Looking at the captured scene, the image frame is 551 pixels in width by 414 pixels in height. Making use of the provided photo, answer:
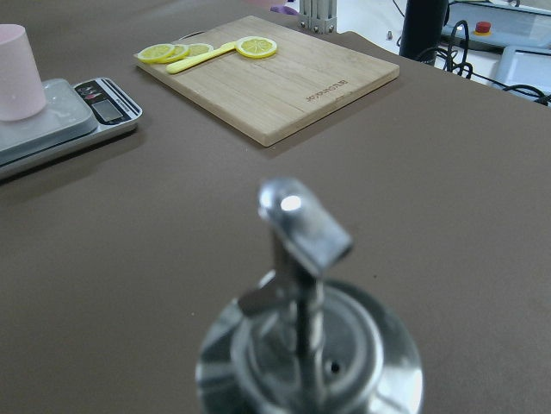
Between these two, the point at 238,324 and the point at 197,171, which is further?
the point at 197,171

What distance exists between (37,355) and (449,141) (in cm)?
42.1

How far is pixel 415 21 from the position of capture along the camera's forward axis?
724 mm

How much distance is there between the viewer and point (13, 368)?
0.872 ft

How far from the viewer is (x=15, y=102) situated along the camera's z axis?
420 mm

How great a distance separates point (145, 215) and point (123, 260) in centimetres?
5.4

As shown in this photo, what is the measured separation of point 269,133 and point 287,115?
0.133 feet

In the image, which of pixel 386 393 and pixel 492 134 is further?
pixel 492 134

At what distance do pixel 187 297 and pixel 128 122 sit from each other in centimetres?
25.3

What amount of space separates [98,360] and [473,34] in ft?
2.956

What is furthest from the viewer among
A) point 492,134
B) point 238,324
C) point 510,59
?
point 510,59

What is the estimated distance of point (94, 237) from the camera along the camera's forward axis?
0.353 m

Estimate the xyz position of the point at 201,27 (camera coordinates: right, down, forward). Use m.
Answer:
(-0.142, -0.335, 0.747)

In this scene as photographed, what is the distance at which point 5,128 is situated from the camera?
426 mm

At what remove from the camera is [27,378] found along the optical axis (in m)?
0.261

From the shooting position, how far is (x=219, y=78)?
540 millimetres

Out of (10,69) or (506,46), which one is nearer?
(10,69)

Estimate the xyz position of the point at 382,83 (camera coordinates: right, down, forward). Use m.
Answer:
(0.140, -0.161, 0.525)

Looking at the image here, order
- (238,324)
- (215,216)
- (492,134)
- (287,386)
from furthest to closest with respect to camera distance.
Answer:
(492,134) → (215,216) → (238,324) → (287,386)

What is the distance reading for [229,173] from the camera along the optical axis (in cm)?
41.1

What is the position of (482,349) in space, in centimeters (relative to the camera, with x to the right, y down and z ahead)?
(13.4, 9.3, 25.8)

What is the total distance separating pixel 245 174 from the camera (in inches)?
16.06

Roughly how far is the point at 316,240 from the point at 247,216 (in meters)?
0.243
